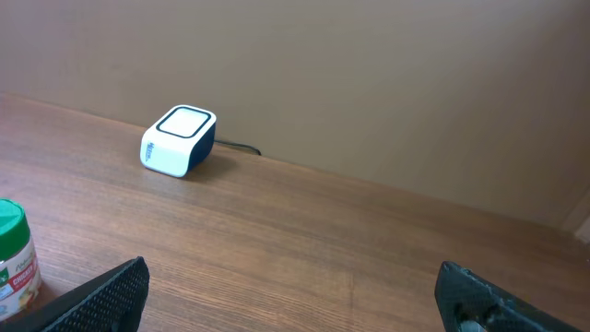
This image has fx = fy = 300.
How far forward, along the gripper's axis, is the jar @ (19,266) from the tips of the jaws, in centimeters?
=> Still 11.1 cm.
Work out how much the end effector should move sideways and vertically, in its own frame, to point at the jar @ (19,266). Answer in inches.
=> Move the gripper 8.7 in left and 4.1 in down.
